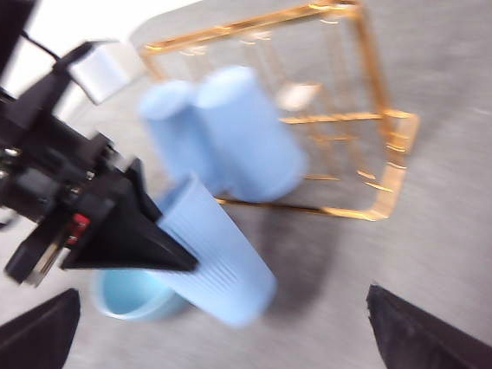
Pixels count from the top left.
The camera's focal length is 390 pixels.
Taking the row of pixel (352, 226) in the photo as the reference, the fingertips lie below it.
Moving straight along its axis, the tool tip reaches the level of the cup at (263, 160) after 240 millimetres.
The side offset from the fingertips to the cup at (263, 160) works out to 36 millimetres right.
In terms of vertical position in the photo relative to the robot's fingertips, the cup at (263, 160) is further up.
